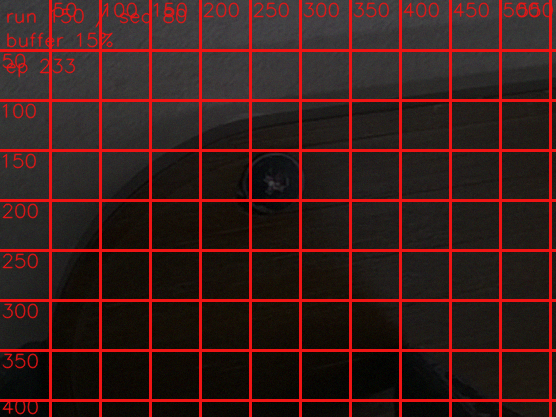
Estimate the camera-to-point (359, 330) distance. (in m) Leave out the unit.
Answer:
0.148
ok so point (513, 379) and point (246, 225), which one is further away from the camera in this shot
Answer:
point (513, 379)
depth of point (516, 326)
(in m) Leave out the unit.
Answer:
0.158
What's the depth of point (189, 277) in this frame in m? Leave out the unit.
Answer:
0.134
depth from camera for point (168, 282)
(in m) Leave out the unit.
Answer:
0.133
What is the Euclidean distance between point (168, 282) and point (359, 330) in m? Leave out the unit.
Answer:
0.043
